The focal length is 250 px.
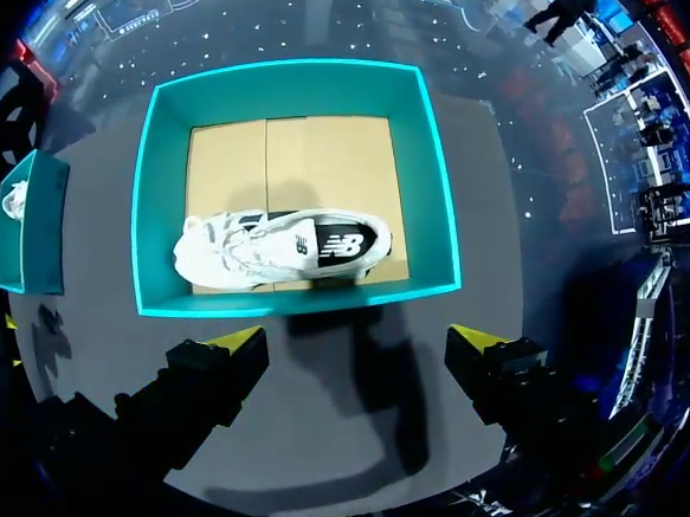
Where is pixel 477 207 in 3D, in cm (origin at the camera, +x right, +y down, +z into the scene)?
(25.3, -9.5, 42.5)

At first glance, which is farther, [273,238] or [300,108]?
[300,108]

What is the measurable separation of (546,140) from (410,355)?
2.325 feet

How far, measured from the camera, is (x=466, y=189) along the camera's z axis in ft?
1.386

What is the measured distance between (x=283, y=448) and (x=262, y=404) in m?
0.113

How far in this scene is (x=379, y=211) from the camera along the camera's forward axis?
39.0cm

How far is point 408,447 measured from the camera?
1.298ft

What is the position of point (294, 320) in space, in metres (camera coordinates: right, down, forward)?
(-0.078, 0.094, 0.372)

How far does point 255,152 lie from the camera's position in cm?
35.9

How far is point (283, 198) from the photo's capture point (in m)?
0.367

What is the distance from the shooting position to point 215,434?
1.130ft

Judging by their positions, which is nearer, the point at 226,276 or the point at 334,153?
the point at 226,276

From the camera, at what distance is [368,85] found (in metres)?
0.296

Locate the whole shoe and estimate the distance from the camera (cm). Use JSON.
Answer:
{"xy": [281, 246], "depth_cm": 27.0}

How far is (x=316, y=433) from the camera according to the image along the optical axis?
37.2 cm

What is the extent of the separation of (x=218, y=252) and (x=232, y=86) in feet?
0.742

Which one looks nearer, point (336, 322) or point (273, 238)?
point (273, 238)

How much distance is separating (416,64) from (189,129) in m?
0.488
